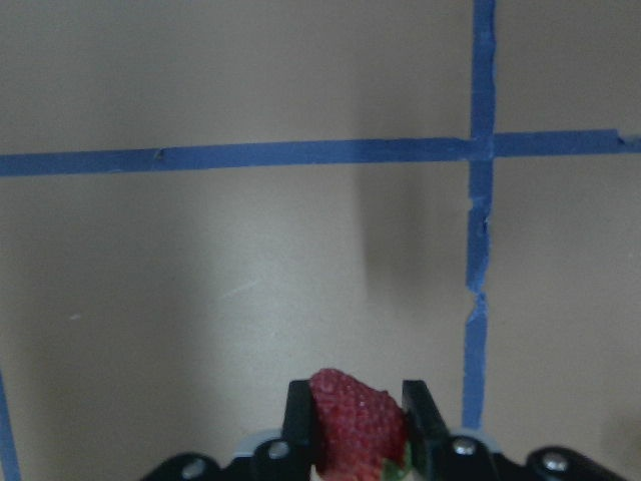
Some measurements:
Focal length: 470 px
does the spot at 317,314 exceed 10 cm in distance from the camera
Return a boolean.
True

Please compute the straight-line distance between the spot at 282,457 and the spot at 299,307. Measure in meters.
0.106 m

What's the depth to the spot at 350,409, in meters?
0.137 m

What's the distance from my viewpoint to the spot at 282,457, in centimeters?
11.0 cm

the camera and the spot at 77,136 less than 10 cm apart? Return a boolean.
False

